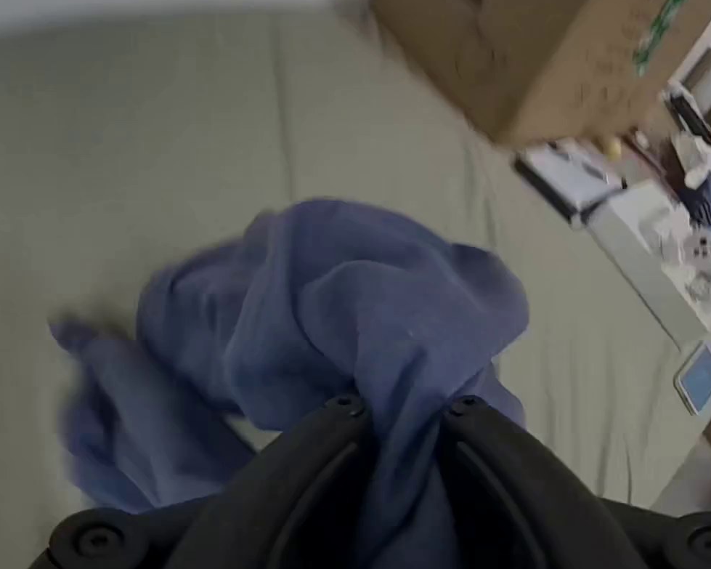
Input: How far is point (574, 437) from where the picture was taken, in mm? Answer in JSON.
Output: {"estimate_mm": 417}
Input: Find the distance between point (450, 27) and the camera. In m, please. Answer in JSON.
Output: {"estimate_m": 0.679}
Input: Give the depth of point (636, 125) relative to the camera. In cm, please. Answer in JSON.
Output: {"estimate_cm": 83.6}
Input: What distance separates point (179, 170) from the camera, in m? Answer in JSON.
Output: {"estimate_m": 0.472}
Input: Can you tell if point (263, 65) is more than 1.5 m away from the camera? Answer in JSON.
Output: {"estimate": false}
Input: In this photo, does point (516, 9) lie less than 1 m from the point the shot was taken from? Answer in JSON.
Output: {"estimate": true}
